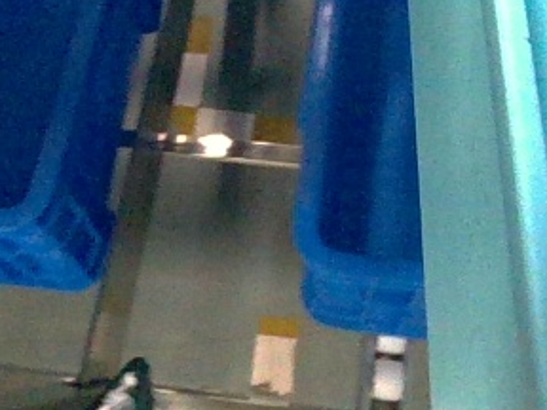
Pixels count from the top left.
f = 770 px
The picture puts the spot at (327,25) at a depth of 524 mm.
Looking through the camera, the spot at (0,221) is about 456 mm away.
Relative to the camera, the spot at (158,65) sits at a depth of 645 mm.
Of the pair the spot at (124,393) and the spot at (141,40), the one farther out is the spot at (141,40).
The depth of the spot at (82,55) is 523 mm.
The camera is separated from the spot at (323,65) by 512 mm.
